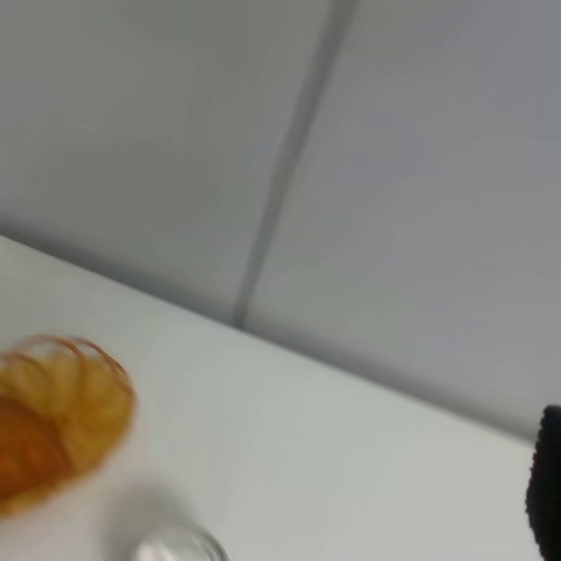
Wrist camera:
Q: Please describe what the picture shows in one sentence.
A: The picture shows a white surface against grey panels, with a yellowish-brown woven basket holding an orange-brown item on the left, a shiny, clear round object partly visible at the bottom, and a black ridged gripper part at the right edge.
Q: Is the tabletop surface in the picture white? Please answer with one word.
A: Yes
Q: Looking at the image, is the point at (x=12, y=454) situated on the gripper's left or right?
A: Left
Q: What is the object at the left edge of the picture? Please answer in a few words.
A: A yellowish-brown woven basket
